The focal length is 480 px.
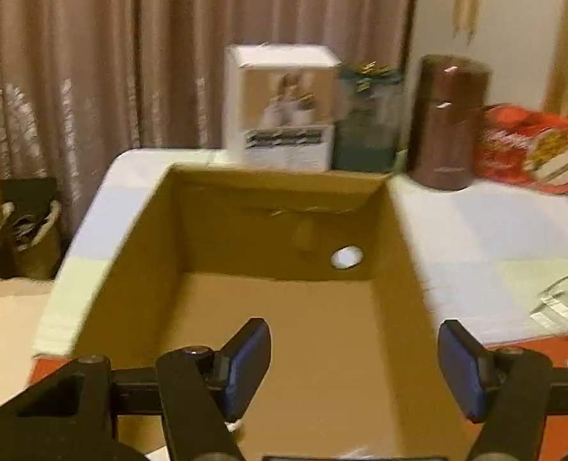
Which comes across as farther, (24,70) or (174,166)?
(24,70)

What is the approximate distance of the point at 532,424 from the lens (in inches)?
2.65

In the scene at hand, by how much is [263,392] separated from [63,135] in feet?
4.92

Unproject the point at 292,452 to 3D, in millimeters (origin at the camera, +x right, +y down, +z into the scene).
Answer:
(2, 168, 336)

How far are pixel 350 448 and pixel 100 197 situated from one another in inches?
19.05

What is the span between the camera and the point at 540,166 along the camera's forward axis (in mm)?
694

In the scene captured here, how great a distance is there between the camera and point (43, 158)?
1632 millimetres

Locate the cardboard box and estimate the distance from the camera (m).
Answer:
(267, 255), 0.496 m

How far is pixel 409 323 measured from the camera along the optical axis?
342 millimetres

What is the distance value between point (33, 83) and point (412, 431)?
1645 mm

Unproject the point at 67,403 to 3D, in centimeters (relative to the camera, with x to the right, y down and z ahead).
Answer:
(-4.5, 3.5, 8.6)

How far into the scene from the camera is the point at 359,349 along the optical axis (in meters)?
0.43

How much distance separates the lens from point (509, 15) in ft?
2.82

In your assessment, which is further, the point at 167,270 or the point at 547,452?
the point at 167,270

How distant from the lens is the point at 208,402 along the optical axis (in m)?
0.09

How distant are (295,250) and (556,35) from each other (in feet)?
2.12

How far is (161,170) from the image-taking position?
2.344 feet

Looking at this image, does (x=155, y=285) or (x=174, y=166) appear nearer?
(x=155, y=285)
